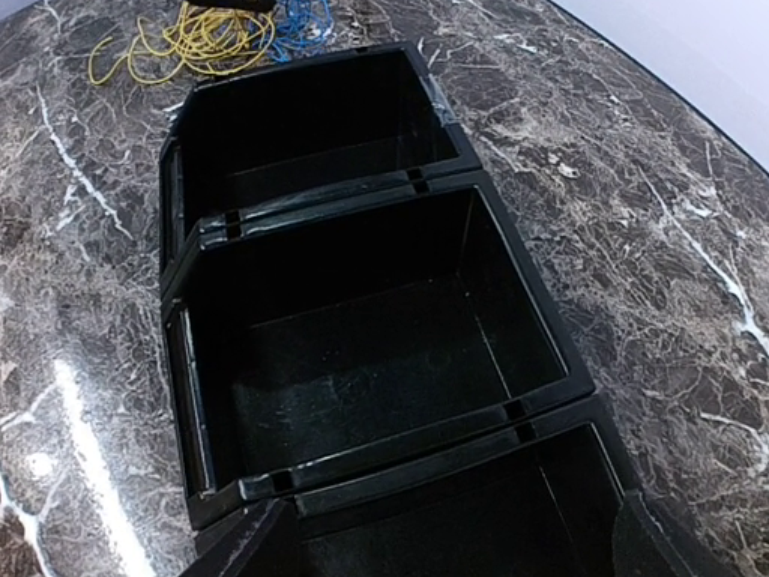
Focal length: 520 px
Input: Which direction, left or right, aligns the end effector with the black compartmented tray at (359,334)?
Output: Left
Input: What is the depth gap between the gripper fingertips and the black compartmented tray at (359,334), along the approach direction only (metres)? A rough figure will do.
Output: 0.17 m
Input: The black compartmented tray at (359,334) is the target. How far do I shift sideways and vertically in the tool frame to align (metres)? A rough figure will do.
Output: Left 0.05 m / down 0.07 m
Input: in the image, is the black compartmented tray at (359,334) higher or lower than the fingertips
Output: Higher
